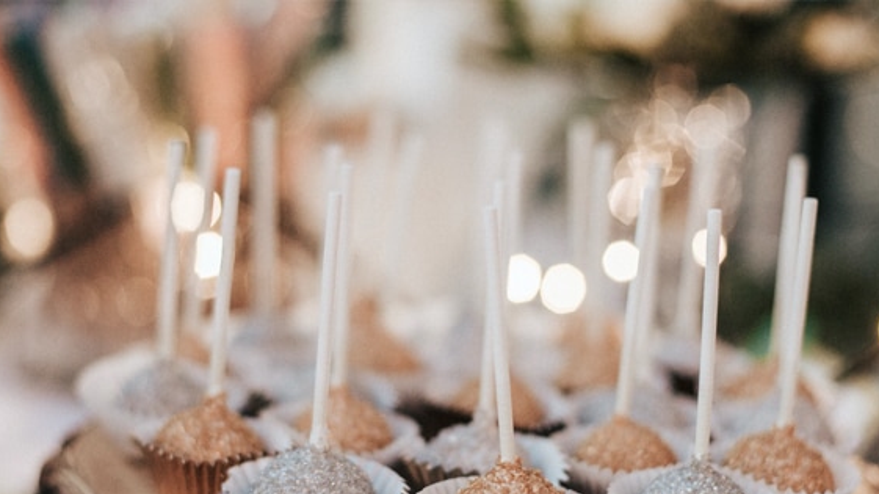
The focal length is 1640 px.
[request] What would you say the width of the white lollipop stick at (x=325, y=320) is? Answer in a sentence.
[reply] From the image, the width of the white lollipop stick at (x=325, y=320) is estimated at 0.4 centimetres.
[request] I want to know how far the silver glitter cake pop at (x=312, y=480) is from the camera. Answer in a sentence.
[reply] In this image, the depth of the silver glitter cake pop at (x=312, y=480) is roughly 55.6 centimetres.
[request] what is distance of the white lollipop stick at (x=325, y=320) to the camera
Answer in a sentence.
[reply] Relative to the camera, the white lollipop stick at (x=325, y=320) sits at a depth of 55.2 centimetres.
